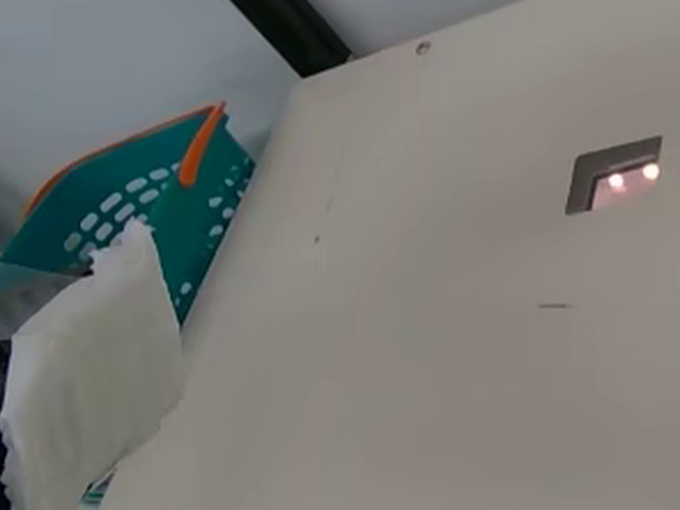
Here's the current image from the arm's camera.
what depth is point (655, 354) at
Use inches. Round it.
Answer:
18 in
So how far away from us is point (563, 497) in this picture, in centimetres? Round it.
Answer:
45 cm
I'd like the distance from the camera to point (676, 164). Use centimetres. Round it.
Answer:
53 cm
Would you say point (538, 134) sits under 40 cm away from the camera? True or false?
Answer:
false
